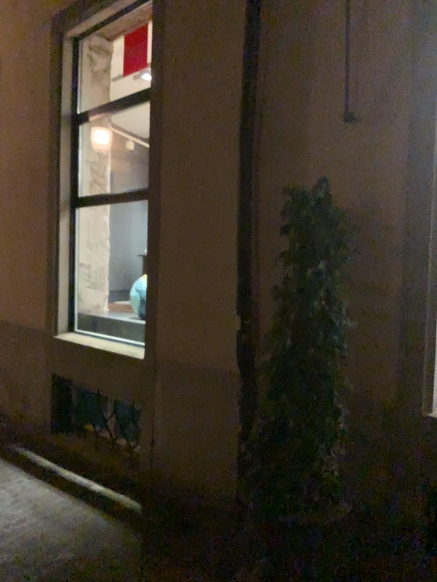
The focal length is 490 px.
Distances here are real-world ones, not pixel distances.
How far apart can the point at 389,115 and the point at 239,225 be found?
118cm

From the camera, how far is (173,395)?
375 cm

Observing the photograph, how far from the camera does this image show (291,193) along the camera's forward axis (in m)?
2.63

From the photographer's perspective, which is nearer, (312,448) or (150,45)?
(312,448)

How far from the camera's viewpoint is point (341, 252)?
8.38ft

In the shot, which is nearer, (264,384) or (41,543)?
(264,384)

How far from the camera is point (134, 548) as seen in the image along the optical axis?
9.98 feet

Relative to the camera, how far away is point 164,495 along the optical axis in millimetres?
3703

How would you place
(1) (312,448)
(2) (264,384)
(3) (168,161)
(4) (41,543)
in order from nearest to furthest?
(1) (312,448)
(2) (264,384)
(4) (41,543)
(3) (168,161)

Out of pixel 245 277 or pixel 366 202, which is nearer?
pixel 366 202

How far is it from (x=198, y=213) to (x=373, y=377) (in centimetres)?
167

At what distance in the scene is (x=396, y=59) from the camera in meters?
2.69

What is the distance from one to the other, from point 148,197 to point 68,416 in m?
2.38

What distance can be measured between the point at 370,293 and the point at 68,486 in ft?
9.47

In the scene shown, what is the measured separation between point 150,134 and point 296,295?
2.04 m

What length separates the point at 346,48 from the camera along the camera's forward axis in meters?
2.88

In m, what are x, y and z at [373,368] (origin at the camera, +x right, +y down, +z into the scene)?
(0.89, 0.48, 2.81)

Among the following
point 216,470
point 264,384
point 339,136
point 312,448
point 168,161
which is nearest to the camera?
point 312,448

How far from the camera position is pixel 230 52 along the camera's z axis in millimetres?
3402

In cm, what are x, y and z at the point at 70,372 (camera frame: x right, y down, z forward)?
(-143, 86, 477)

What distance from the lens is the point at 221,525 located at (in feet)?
10.7

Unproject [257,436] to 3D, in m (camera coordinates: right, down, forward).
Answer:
(0.21, 0.82, 2.63)

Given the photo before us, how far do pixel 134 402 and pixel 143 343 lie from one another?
0.53m
